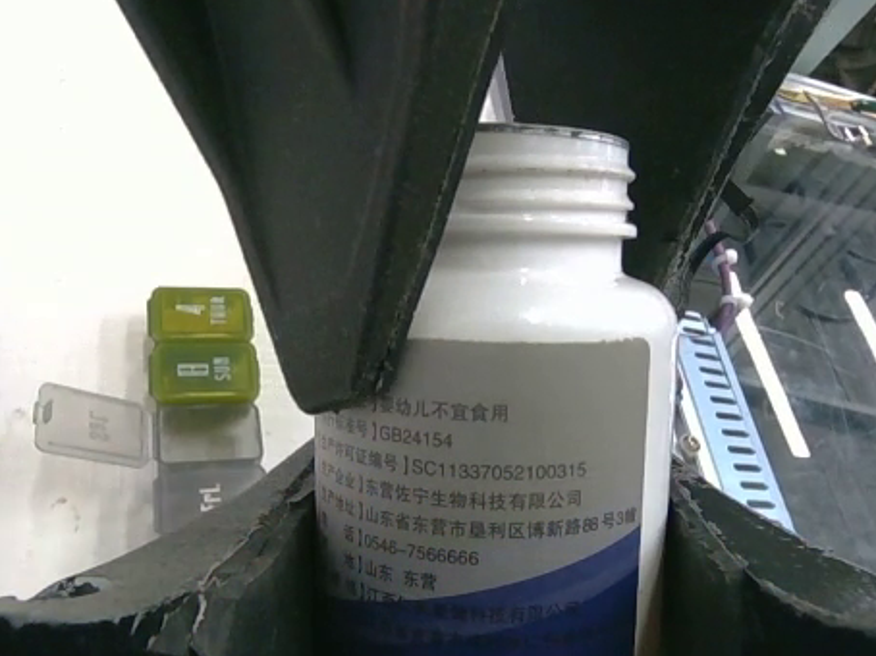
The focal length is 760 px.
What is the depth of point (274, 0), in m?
0.076
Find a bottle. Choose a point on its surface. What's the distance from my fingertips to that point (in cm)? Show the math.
Where the fingertips would meet: pixel (491, 448), depth ≈ 14.9 cm
Bottle: pixel (496, 489), depth ≈ 8.6 cm
Forward = object depth - fingertip depth = 8.6 - 14.9 = -6.3 cm
Right of the fingertips ≈ 0.1 cm
Down from the fingertips ≈ -0.3 cm
Total distance = √(forward² + right² + down²) = √((-6.3)² + 0.1² + (-0.3)²) = 6.3 cm
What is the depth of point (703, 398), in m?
0.435
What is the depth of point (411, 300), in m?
0.081
